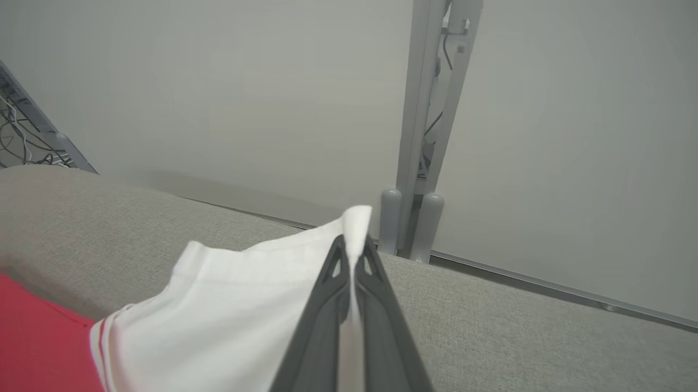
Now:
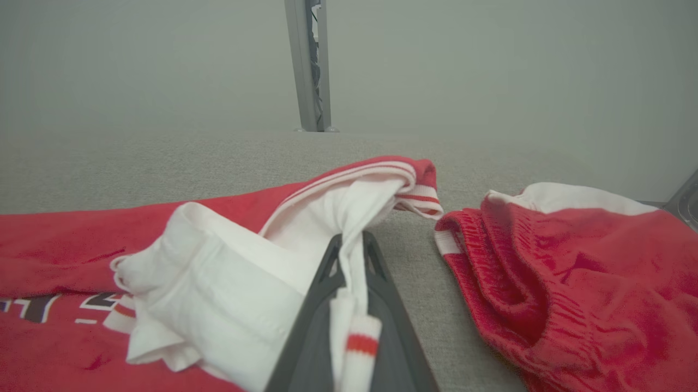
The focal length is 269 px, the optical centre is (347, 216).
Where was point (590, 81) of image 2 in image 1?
out of view
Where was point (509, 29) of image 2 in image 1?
out of view
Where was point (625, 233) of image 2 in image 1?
out of view
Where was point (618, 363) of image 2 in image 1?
out of view
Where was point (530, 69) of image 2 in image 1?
out of view
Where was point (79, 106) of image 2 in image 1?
[188, 128]
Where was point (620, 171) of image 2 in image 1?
out of view
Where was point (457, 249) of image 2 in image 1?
out of view
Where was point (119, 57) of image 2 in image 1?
[229, 87]
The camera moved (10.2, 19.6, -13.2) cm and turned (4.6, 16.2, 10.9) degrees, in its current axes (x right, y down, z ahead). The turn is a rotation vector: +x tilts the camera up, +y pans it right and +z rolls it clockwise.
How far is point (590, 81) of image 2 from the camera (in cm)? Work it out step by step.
Match in image 1: out of view, so can't triangulate
Estimated depth ~ 53.4 cm
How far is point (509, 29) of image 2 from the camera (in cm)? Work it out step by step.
Match in image 1: out of view, so can't triangulate
Estimated depth ~ 49.0 cm
